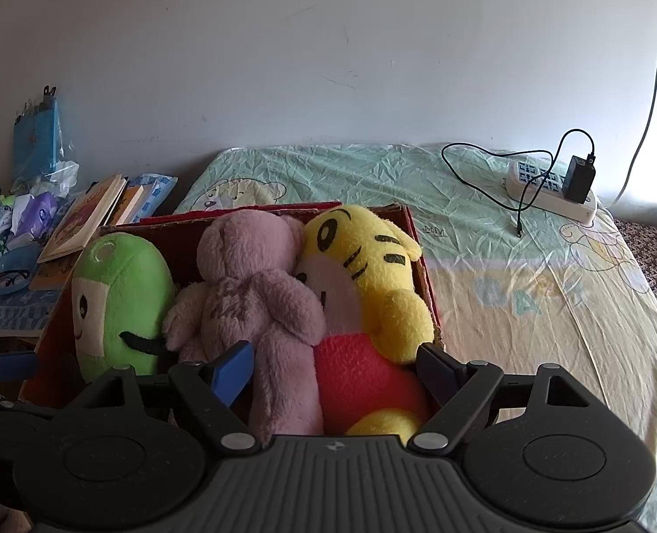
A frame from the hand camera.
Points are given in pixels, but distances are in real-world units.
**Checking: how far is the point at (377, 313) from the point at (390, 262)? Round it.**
Approx. 3 cm.

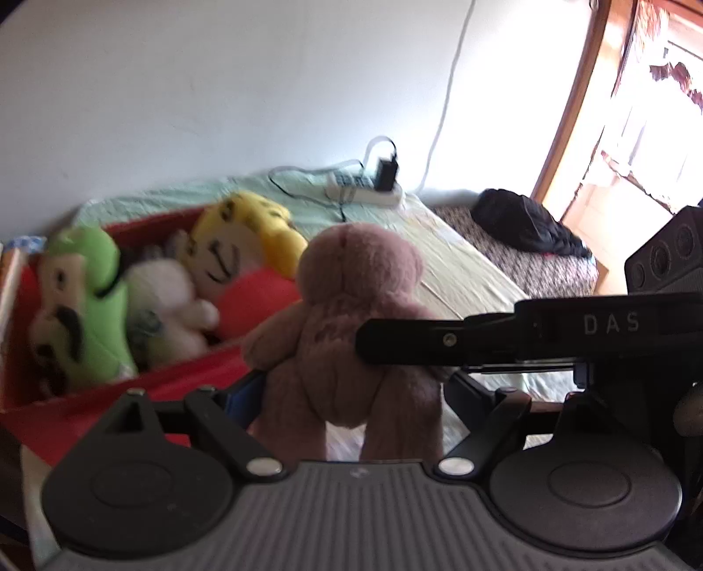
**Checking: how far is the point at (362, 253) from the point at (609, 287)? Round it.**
Approx. 281 cm.

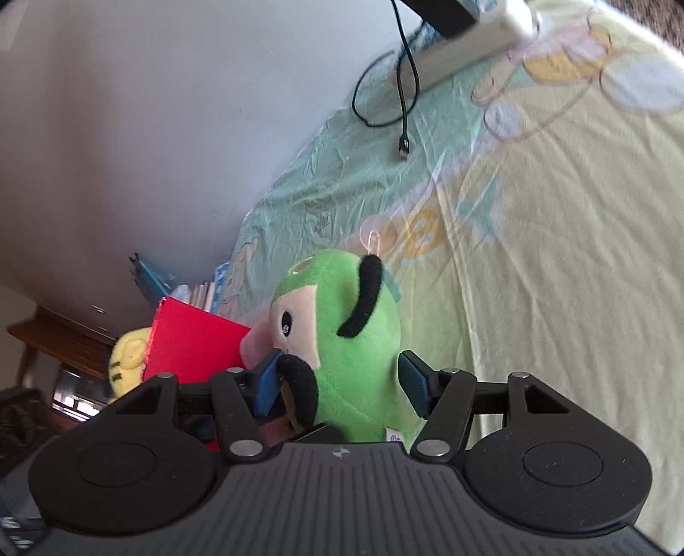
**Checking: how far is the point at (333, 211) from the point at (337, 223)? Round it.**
Approx. 3 cm.

